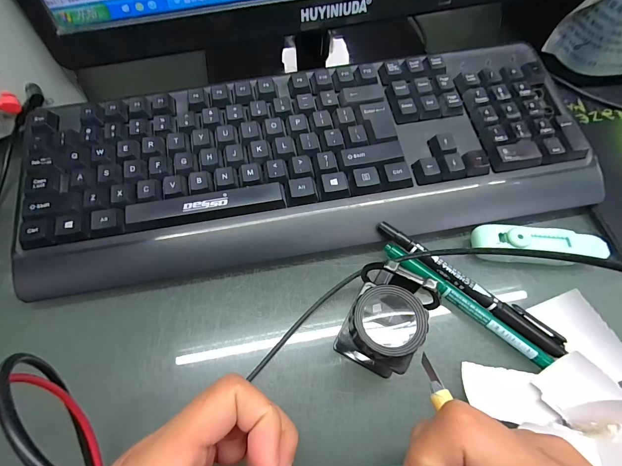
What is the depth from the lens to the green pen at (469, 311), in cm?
20.7
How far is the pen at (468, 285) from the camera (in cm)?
20.8
